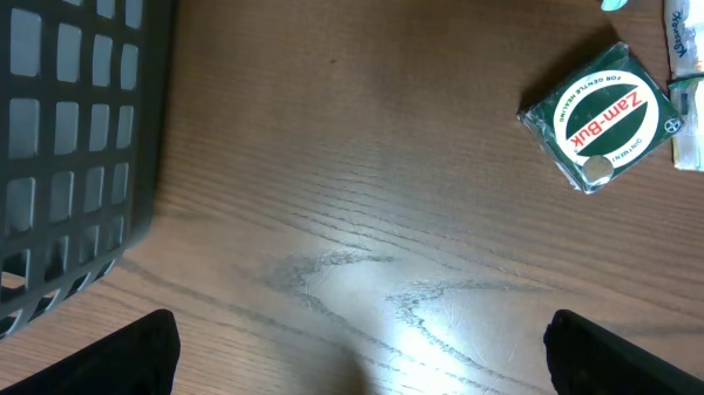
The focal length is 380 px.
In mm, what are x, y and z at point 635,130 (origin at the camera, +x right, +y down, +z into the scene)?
(160, -38, 211)

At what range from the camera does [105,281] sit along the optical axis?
327 millimetres

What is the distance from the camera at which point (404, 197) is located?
0.875 feet

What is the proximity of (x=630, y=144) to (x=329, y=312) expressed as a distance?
0.227m

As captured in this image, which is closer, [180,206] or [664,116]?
[664,116]

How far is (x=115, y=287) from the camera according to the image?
32.6 cm

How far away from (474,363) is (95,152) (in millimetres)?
285

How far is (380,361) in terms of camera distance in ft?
0.956

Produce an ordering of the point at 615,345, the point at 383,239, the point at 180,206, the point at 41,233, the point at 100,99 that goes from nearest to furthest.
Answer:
the point at 615,345 < the point at 41,233 < the point at 100,99 < the point at 383,239 < the point at 180,206

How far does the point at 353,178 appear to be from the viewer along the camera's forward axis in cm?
27.1

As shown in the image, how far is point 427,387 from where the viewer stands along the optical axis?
0.288 metres

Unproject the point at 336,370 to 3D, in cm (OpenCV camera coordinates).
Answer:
(-1.3, 13.7, 30.0)

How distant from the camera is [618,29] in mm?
225

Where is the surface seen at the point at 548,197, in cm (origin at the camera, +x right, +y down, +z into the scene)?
(13.0, 0.0, 24.8)

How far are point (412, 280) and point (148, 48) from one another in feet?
0.776

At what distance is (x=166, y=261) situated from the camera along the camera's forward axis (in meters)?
0.313

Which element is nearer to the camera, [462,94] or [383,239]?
[462,94]

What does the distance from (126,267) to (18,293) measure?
0.144 metres

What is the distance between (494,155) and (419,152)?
4.9 cm

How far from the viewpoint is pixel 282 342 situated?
0.305 metres

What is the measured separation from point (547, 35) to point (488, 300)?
179 millimetres

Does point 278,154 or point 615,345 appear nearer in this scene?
point 615,345

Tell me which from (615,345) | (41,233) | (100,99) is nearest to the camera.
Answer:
(615,345)
